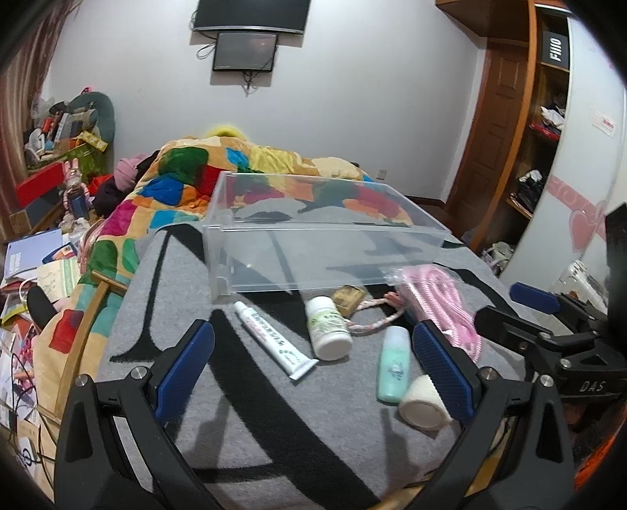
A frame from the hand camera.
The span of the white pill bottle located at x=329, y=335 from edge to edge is 28 mm.
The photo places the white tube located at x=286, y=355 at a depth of 164 mm.
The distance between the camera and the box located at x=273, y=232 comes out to 191 mm.
